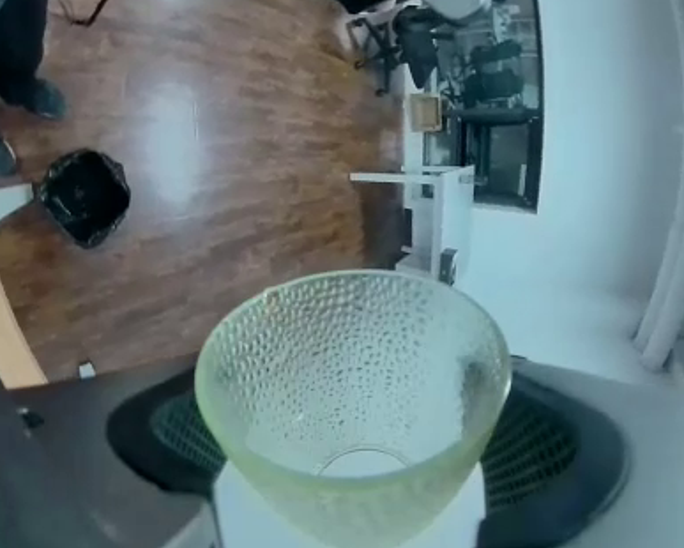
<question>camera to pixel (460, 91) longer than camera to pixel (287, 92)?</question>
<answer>Yes</answer>
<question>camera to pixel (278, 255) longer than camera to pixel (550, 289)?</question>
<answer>No</answer>
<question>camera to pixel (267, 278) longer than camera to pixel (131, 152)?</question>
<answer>Yes</answer>
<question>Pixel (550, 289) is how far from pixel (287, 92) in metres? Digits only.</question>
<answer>2.41</answer>
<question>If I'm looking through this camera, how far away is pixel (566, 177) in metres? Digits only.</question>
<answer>1.63</answer>
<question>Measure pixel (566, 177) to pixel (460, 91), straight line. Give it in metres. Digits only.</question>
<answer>1.43</answer>
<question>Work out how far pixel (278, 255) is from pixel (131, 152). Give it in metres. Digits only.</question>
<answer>0.87</answer>
